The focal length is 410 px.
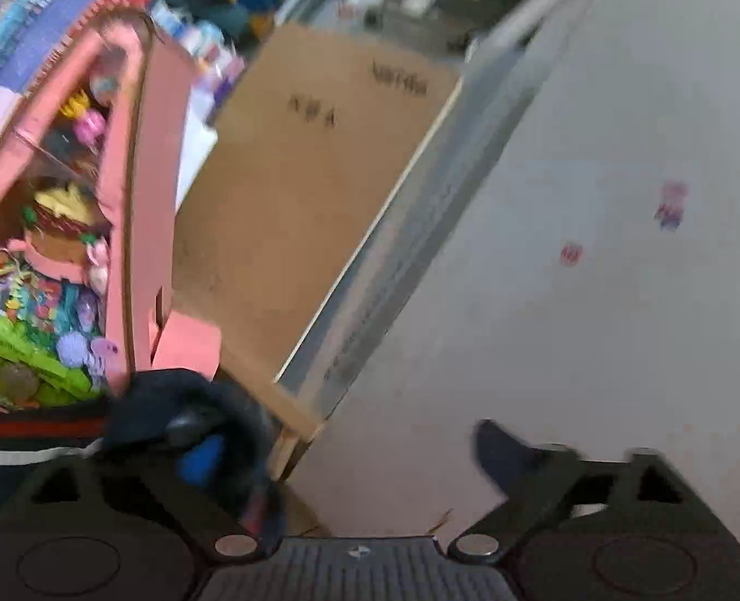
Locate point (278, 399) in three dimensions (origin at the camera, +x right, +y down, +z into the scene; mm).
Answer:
(-57, 61, 248)

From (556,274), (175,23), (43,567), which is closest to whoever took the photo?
(43,567)

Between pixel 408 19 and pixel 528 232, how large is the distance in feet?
0.641

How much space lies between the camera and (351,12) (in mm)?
283

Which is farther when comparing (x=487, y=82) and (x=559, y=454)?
(x=487, y=82)

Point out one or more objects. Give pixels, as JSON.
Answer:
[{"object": "cardboard box", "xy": [306, 191]}, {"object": "pink toy box", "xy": [48, 252]}]

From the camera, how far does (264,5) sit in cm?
30.0

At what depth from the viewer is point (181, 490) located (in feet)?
0.219

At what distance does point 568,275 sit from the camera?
0.205m

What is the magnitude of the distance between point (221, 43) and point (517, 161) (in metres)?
0.267

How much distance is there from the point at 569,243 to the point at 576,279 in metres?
0.020

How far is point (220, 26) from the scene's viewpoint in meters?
0.286

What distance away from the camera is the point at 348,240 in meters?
0.243

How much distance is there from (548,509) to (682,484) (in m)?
0.035

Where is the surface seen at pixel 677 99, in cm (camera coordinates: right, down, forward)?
(18.7, -12.7, 17.6)

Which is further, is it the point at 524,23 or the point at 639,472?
the point at 524,23

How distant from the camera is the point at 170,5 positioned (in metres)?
0.245

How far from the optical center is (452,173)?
0.239 meters
